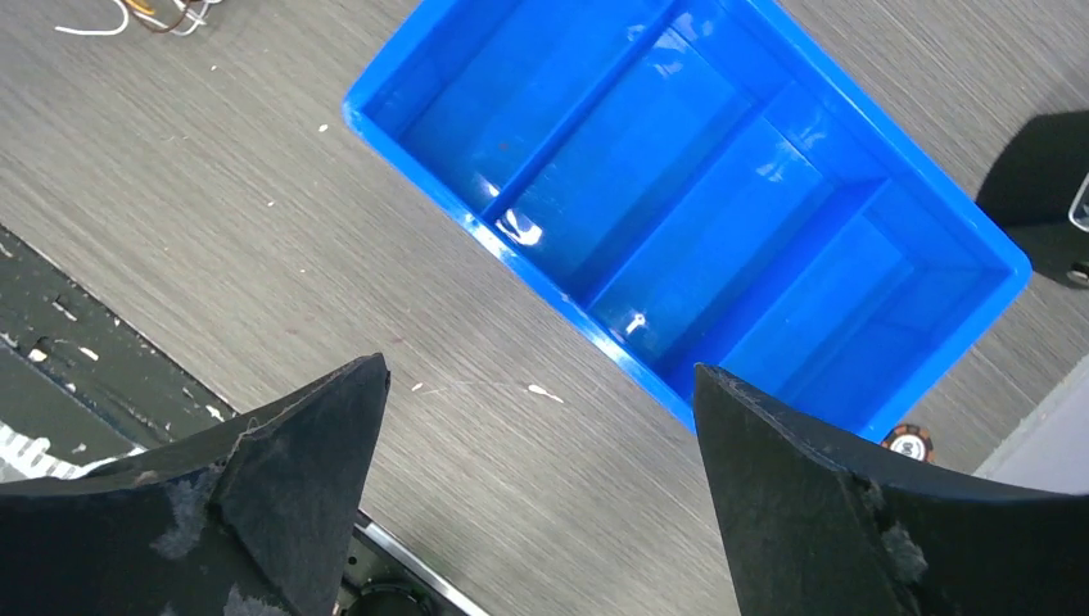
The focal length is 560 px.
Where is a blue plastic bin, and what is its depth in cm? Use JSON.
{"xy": [645, 140], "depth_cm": 37.6}
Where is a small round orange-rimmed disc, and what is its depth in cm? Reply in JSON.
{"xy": [913, 439], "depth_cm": 40.5}
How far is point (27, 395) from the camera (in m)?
0.377
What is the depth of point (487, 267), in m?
0.385
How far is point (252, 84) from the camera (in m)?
0.367
